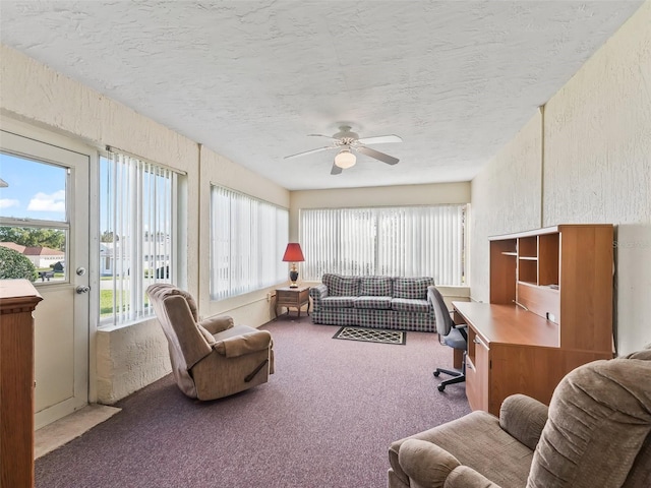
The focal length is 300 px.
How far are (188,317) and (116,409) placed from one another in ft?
3.13

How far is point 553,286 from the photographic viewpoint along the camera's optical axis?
2.15 metres

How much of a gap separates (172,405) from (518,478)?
2435mm

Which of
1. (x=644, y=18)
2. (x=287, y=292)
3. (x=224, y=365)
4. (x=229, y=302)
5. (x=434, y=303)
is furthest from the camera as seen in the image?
(x=287, y=292)

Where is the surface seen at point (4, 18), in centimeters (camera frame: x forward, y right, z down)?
(154, -167, -117)

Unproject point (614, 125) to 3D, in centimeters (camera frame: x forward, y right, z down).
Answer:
(165, 161, -66)

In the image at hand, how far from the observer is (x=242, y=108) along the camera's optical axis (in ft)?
8.35

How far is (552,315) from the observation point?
2.22 m

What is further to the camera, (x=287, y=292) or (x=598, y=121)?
(x=287, y=292)

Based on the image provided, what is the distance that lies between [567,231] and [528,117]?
60.3 inches

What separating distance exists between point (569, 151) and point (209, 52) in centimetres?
251

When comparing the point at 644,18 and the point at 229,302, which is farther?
the point at 229,302

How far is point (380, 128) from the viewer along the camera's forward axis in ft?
9.56

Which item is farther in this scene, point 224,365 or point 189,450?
point 224,365

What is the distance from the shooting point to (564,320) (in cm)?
166

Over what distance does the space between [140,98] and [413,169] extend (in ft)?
11.4

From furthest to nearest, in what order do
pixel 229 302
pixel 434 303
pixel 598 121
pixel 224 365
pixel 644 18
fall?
pixel 229 302 > pixel 434 303 > pixel 224 365 > pixel 598 121 > pixel 644 18

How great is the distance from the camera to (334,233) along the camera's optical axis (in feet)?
19.7

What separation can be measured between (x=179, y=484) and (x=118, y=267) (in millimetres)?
1830

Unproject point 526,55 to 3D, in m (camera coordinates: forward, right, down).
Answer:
(1.81, 1.23, -1.15)

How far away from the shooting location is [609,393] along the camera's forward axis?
0.71m

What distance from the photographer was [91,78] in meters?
2.12

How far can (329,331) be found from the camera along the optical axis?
4668 mm
